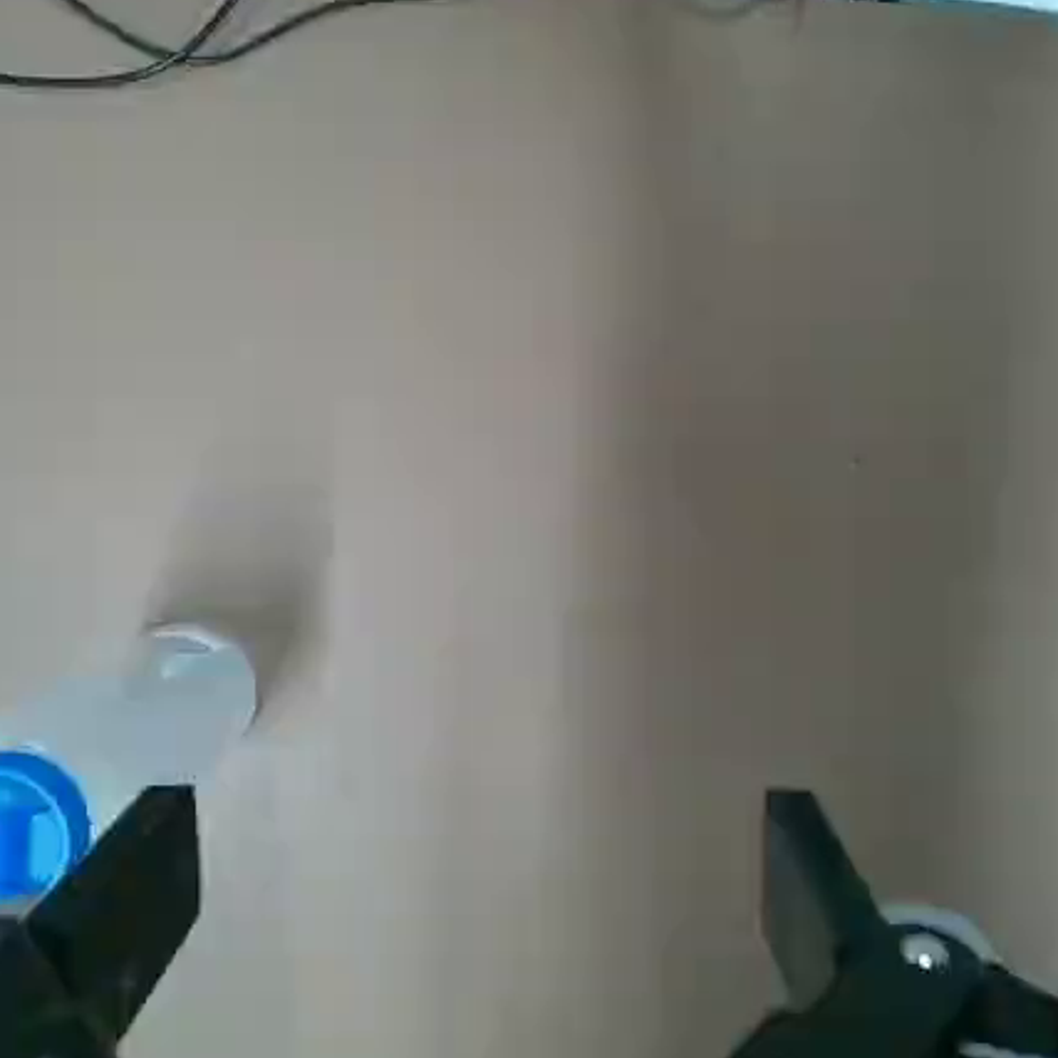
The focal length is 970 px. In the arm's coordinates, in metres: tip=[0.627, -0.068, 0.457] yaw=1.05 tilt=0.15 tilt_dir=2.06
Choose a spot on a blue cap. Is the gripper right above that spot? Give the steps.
Blue cap: at (1, 826)
Spot straight below the gripper: (479, 573)
Gap right in the picture ≈ -0.177 m
Gap up in the picture ≈ -0.071 m
Picture right, in the arm's axes = (cos(yaw), sin(yaw)) = (cos(1.05), sin(1.05)) = (0.498, 0.867)
Picture up, in the arm's axes = (-sin(yaw), cos(yaw)) = (-0.867, 0.498)
Move = gap right * picture right + gap up * picture up = -0.177 * (0.498, 0.867) + (-0.071) * (-0.867, 0.498) = (-0.027, -0.189) m
Goal = tip + move = (0.627, -0.068) + (-0.027, -0.189) = (0.600, -0.257) m
Distance to move = sqrt((-0.027)^2 + (-0.189)^2) = 0.191 m
Lined up (within 0.02 m)? 0.191 >= 0.02, so no
